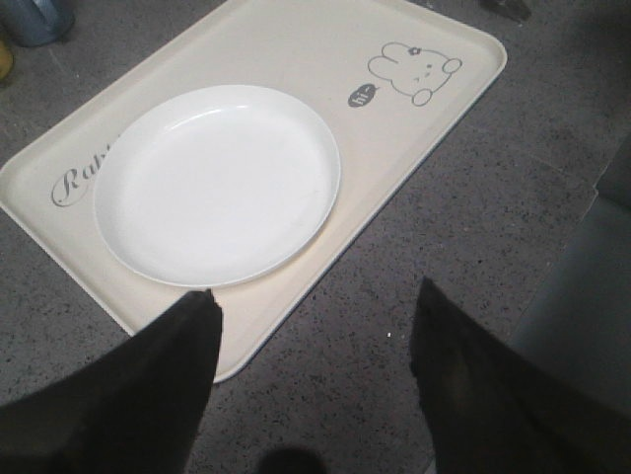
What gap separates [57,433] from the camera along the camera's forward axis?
63 mm

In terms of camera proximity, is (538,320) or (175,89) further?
(175,89)

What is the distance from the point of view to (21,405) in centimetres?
6.9

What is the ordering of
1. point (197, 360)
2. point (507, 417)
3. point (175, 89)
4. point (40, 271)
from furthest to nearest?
1. point (175, 89)
2. point (40, 271)
3. point (197, 360)
4. point (507, 417)

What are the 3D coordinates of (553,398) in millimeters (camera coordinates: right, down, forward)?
(36, 28, 74)

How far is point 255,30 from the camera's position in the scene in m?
0.48

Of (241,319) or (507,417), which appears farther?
(241,319)

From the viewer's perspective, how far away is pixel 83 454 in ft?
0.21

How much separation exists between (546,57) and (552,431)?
1.425 ft

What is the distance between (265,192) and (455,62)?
21.1 cm

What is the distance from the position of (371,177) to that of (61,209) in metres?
0.24

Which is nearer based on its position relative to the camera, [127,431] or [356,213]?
[127,431]

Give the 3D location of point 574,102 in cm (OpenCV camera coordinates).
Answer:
(21.1, -9.2, 39.8)

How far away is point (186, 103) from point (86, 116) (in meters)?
0.09

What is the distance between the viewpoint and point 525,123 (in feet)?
1.28

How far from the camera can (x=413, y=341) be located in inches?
4.72

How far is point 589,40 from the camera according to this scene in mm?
436

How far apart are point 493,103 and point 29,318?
0.39 m

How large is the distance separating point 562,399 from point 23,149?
1.506ft

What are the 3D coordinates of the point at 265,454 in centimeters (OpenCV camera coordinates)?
(-2.9, 13.5, 27.6)

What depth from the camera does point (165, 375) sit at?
88 millimetres

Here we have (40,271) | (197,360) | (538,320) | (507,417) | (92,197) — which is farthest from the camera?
(92,197)

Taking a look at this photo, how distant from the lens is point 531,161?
37.0 cm
